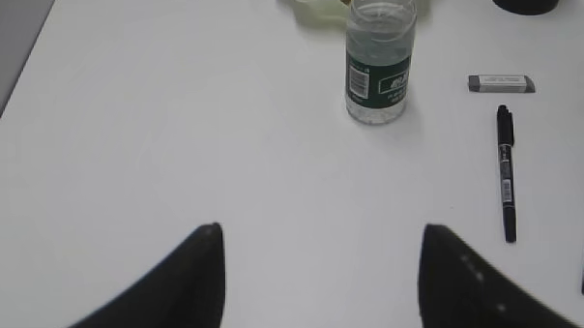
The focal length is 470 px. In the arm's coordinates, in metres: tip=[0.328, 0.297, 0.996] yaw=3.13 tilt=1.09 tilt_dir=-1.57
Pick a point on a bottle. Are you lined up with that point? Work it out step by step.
Bottle: at (383, 12)
Where the gripper would land if it went straight down: below the image
Gap right in the image ~ 0.049 m
Gap up in the image ~ 0.259 m
Image right, in the arm's axes = (cos(yaw), sin(yaw)) = (cos(3.13), sin(3.13)) = (-1.000, 0.012)
Image up, in the arm's axes = (-sin(yaw), cos(yaw)) = (-0.012, -1.000)
Move = gap right * image right + gap up * image up = 0.049 * (-1.000, 0.012) + 0.259 * (-0.012, -1.000) = (-0.052, -0.258) m
Target = tip + move = (0.328, 0.297) + (-0.052, -0.258) = (0.276, 0.039) m
Distance to move = sqrt((-0.052)**2 + (-0.258)**2) = 0.263 m
Lined up (within 0.02 m)? 0.263 >= 0.02, so no
